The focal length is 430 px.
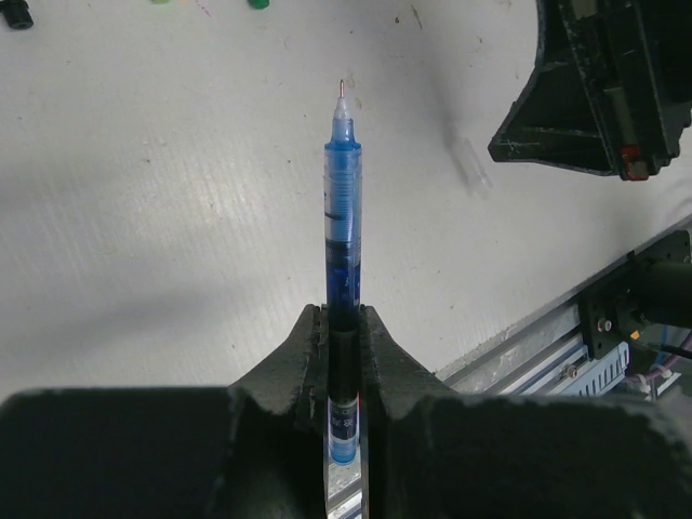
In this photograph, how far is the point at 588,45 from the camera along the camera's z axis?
6.24 inches

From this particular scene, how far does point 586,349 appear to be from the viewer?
396 mm

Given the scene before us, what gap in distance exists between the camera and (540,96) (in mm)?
204

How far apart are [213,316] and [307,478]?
0.531 ft

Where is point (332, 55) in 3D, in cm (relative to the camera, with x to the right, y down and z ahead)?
(-0.8, -11.8, 24.0)

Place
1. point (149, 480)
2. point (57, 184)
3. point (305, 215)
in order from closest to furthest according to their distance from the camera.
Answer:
point (149, 480)
point (57, 184)
point (305, 215)

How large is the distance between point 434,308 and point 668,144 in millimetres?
164

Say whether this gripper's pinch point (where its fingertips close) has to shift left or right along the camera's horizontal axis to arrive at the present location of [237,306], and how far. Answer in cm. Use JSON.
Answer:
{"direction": "left", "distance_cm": 5.8}

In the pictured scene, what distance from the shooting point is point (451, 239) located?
296 millimetres

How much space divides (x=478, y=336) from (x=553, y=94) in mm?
180

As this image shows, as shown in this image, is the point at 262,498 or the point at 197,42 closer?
the point at 262,498

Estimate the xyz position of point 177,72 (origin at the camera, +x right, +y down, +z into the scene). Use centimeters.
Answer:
(-8.1, -9.1, 20.1)

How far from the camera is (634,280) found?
0.411 meters

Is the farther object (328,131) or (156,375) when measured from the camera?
(328,131)

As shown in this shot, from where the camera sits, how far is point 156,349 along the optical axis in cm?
20.7

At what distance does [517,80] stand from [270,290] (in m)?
0.243

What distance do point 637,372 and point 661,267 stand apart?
125 mm

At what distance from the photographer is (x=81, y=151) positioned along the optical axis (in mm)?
184

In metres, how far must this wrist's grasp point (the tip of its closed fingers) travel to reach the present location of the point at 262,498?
0.099

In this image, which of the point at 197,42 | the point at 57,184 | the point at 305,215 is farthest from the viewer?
the point at 305,215

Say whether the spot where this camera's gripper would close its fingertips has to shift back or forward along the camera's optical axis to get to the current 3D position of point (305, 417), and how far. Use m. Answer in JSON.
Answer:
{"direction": "back", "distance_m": 0.082}

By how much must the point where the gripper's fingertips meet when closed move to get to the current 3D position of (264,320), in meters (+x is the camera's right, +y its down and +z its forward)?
(-0.045, 0.013, 0.084)

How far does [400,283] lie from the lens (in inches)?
10.93

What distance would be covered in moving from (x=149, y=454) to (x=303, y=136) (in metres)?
0.222

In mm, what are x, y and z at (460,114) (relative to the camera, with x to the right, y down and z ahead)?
(78, -103, 291)

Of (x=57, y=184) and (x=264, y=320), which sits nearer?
(x=57, y=184)

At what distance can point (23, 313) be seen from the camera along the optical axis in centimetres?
17.9
